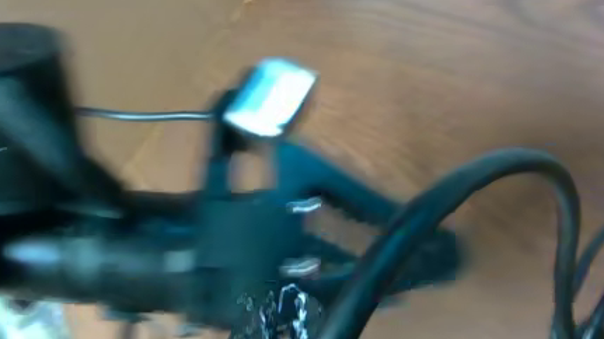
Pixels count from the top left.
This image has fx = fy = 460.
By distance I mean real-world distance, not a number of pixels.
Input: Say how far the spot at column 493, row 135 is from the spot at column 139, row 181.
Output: Roughly 59.4 centimeters in a straight line.
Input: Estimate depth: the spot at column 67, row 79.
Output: 17.4 centimeters or so.
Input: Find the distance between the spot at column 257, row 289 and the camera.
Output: The spot at column 257, row 289 sits about 15.1 centimeters away.
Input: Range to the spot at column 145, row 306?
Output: Depth: 18.8 centimeters.
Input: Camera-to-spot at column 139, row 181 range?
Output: That's 80.0 centimeters.
